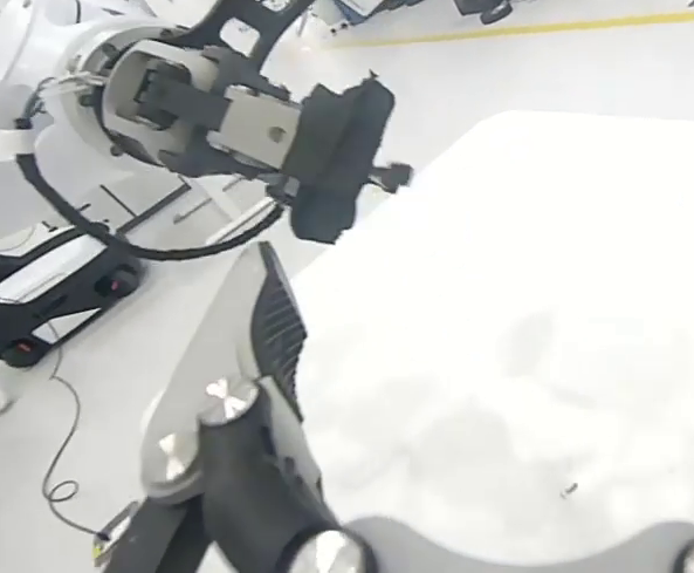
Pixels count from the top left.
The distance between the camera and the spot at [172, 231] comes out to 3.44 meters.
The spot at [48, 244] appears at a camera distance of 3.10 meters.
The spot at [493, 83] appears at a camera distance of 2.62 meters.
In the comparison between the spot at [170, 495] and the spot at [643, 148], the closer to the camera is the spot at [170, 495].
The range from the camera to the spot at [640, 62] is 1.91 meters.
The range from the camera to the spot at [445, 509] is 0.36 meters.
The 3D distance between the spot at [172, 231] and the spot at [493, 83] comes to 2.00 meters.
